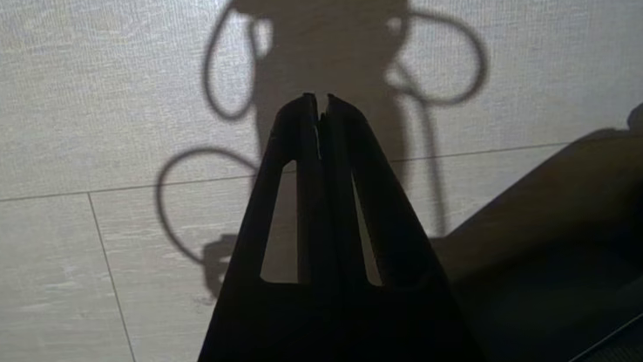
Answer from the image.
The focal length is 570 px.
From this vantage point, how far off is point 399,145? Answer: ~47.0 cm
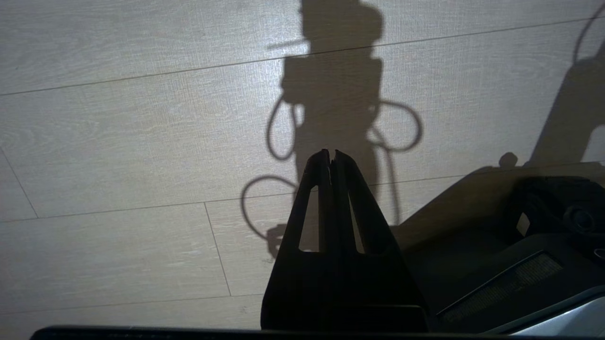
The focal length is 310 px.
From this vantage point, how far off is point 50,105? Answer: ~43.2 cm
